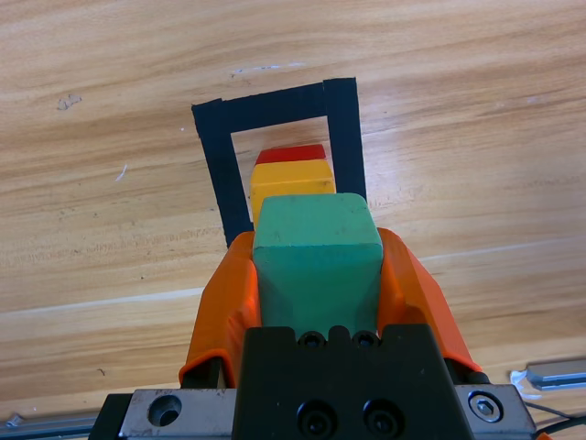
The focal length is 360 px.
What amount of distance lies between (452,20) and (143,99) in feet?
0.622

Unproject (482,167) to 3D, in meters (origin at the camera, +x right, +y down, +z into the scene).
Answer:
(0.125, -0.037, 0.236)

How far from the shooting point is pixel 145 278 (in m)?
0.274

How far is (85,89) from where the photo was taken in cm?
22.2

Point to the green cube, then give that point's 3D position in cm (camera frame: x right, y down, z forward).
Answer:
(318,250), at (0.8, 0.9, 11.4)

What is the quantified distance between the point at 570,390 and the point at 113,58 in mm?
437

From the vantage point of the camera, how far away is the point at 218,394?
76mm

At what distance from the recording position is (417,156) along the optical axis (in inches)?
9.21

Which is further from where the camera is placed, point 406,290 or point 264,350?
point 406,290

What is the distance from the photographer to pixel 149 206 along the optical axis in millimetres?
251

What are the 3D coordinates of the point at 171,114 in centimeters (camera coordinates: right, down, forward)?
(-7.6, -6.9, 22.7)

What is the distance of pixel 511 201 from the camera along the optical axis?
24.4 cm

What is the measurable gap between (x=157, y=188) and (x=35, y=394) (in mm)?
242

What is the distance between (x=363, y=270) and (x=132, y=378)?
0.283 meters

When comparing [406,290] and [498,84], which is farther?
[498,84]

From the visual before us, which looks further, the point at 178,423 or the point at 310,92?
the point at 310,92

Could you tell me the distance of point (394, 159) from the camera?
235 millimetres

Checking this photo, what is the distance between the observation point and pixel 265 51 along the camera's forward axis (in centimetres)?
21.2
